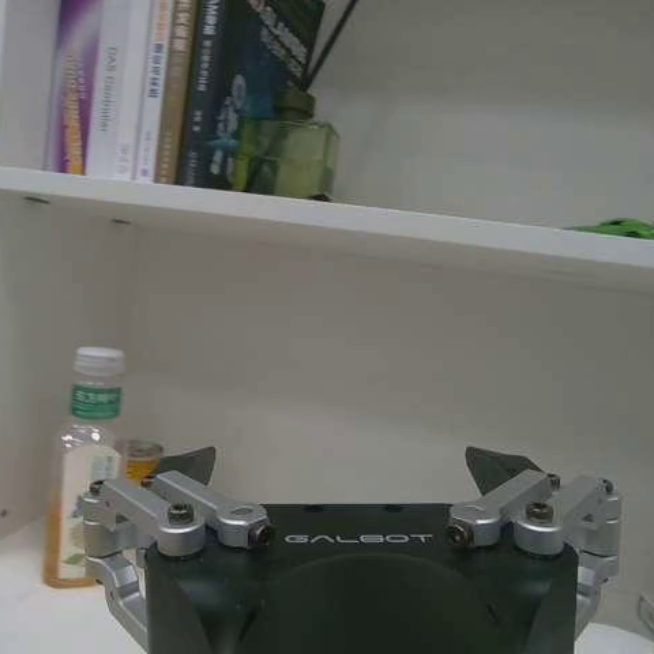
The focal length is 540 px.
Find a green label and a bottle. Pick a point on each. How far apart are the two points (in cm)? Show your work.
Green label: pixel (89, 402), depth ~ 45.0 cm
Bottle: pixel (86, 457), depth ~ 44.2 cm
Gap across the image ~ 4.4 cm
Depth gap = 45.0 - 44.2 = 0.8 cm
Distance = sqrt(gap across the image**2 + depth gap**2) = sqrt(4.4**2 + 0.8**2) = 4.5 cm
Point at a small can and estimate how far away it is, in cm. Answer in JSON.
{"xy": [143, 455], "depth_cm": 54.3}
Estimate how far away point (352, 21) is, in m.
0.601
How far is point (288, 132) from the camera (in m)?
0.498
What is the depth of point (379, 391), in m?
0.621
